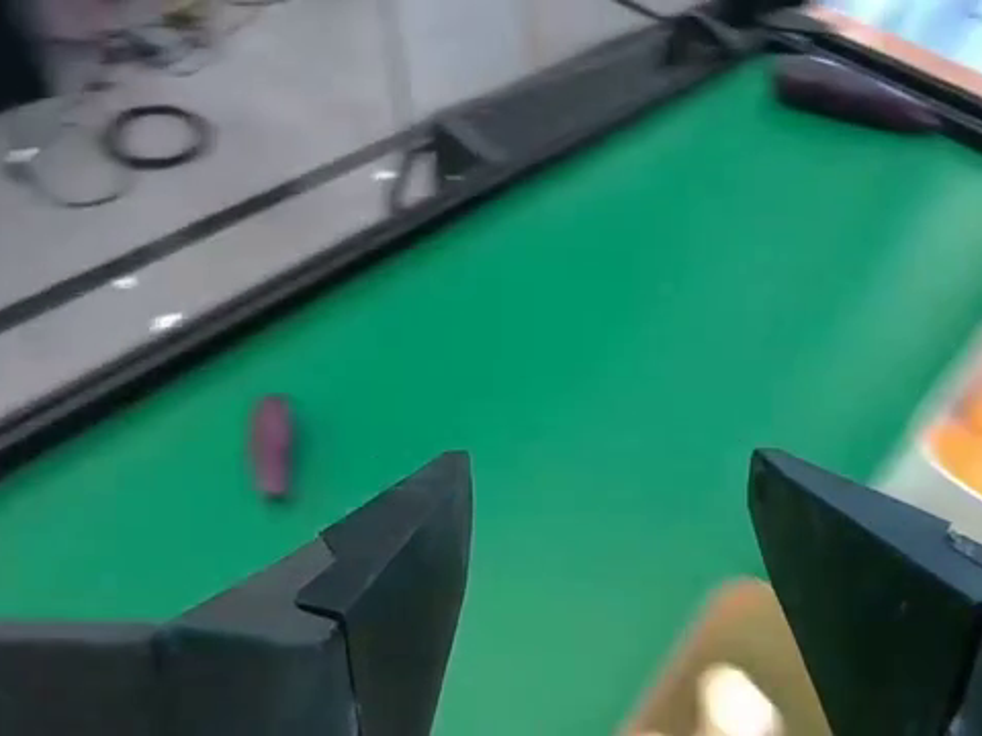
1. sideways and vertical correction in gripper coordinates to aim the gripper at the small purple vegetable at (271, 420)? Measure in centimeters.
left by 15.4, then down by 8.4
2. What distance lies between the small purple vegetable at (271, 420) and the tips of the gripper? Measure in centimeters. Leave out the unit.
27.9
